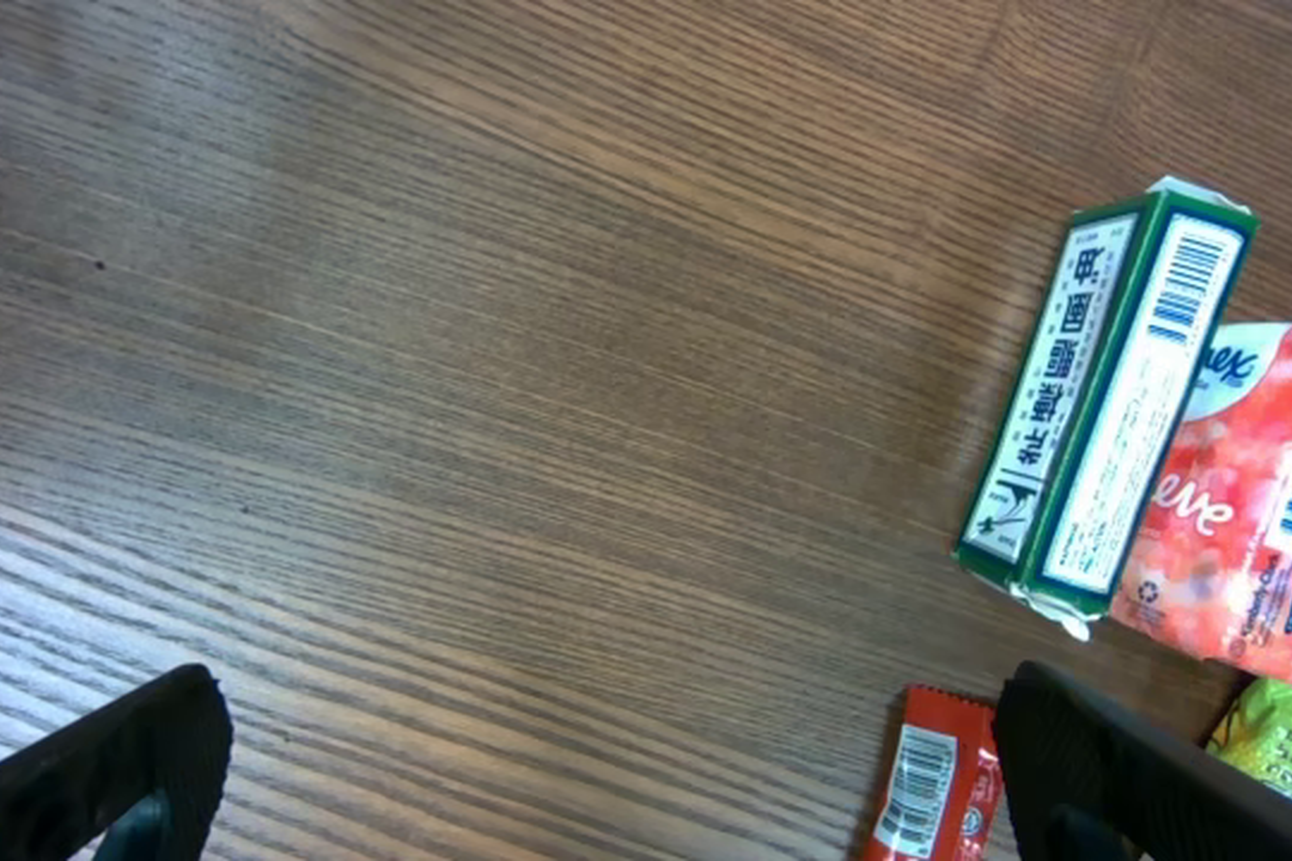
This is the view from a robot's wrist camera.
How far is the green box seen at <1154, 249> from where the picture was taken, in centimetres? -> 16.7 centimetres
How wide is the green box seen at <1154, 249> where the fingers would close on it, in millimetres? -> 36 millimetres
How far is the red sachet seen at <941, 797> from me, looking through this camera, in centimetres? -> 20.4 centimetres
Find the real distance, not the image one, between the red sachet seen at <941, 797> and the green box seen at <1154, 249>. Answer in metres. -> 0.145 metres
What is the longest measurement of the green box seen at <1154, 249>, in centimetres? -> 9.7 centimetres
